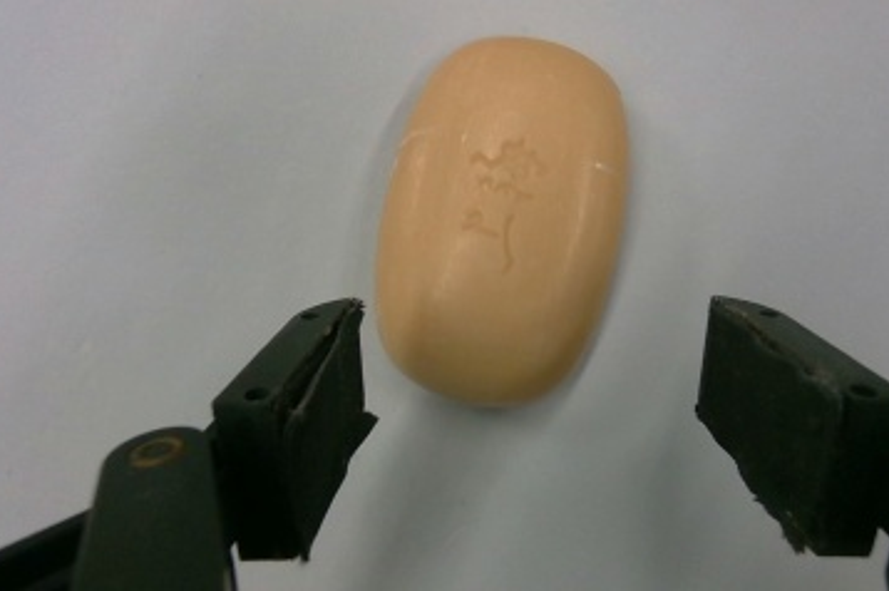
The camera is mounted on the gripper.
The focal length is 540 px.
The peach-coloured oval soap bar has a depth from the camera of one hundred twenty-two millimetres.
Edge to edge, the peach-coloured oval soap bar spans fifty-seven millimetres.
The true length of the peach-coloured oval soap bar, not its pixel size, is ninety millimetres.
